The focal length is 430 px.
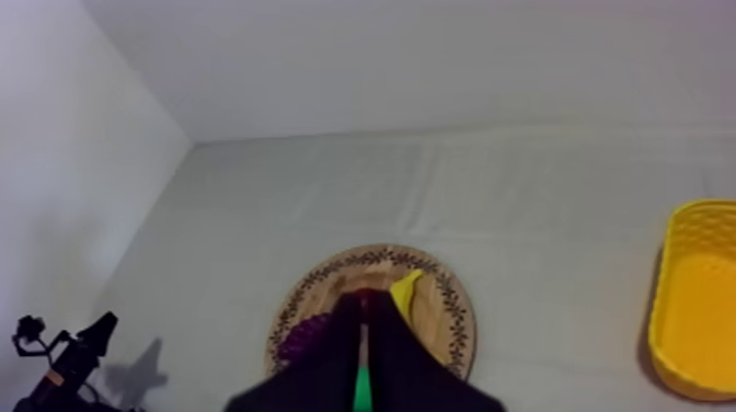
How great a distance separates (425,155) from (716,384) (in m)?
0.575

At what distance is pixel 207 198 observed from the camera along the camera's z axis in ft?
2.943

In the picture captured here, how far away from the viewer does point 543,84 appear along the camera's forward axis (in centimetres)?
61.9

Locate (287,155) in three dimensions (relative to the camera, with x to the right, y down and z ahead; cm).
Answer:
(-19.6, -11.1, 87.6)

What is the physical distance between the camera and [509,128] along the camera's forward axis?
69.4cm

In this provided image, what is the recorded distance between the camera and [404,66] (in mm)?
678

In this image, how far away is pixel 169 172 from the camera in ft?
3.368

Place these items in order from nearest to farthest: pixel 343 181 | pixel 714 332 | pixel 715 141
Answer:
pixel 714 332 < pixel 715 141 < pixel 343 181

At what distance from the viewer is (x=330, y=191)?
2.500ft

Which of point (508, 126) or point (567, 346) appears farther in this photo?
point (508, 126)

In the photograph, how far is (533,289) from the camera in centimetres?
51.8

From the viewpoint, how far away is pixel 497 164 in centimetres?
66.0

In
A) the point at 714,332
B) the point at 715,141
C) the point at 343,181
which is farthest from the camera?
the point at 343,181

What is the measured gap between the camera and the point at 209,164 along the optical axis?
3.213 feet

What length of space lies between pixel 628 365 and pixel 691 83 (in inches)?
16.95

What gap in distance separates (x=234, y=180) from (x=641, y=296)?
0.799 metres

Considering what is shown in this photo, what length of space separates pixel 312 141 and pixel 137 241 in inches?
19.76

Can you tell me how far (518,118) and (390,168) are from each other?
238mm

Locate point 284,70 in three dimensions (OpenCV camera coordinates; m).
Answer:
(-0.184, -0.262, 0.770)

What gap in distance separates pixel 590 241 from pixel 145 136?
39.80 inches

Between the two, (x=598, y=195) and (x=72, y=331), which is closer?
(x=598, y=195)

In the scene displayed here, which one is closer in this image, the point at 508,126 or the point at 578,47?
the point at 578,47

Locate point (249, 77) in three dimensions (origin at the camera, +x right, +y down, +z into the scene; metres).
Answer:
(-0.267, -0.265, 0.807)
